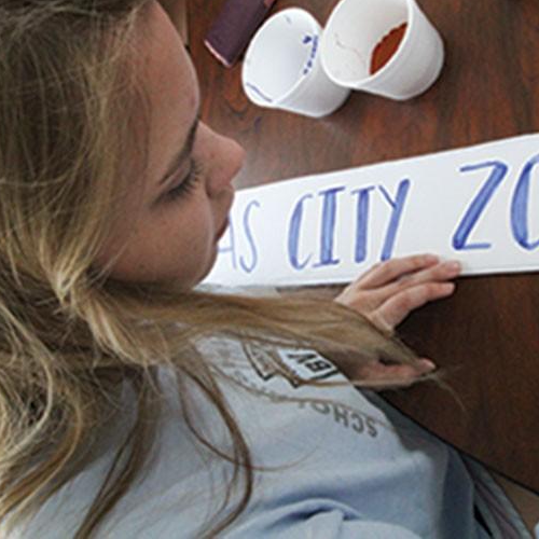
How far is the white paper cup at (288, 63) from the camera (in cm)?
67.3
